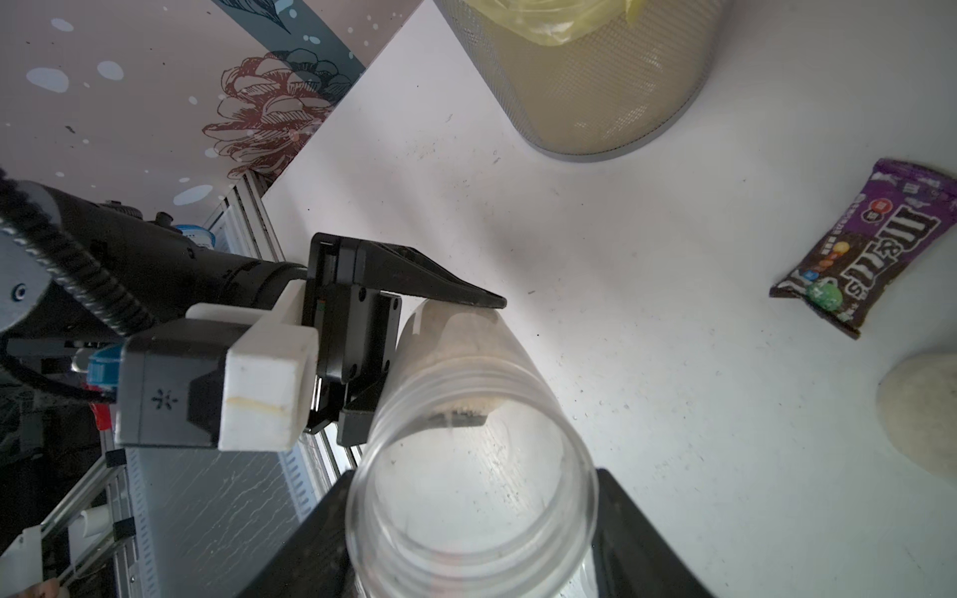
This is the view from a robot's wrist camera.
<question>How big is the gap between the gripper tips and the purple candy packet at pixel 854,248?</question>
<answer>That's about 32.9 centimetres.</answer>
